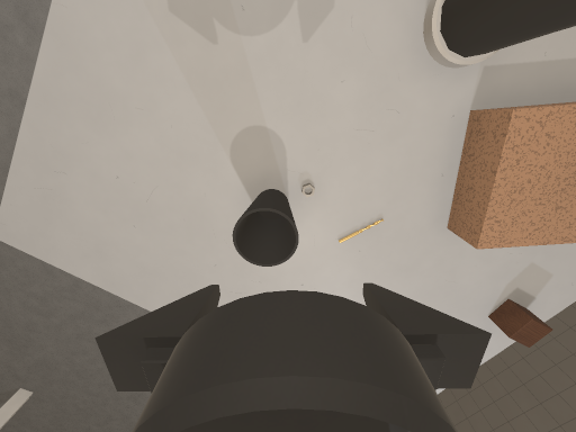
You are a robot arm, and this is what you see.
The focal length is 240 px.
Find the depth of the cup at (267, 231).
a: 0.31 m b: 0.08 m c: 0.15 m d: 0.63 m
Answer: a
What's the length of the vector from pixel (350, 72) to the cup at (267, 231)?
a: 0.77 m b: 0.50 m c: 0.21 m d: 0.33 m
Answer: c
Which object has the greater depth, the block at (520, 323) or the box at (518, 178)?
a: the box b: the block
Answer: b
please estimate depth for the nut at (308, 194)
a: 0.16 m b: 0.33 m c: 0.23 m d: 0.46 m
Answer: b
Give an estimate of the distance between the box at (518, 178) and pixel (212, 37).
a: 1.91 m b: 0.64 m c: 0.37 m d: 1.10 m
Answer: c
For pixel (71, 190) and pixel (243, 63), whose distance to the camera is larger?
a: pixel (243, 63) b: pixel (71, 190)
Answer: b
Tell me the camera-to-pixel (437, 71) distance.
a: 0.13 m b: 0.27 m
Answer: b
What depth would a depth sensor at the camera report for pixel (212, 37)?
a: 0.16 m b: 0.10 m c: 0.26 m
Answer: c
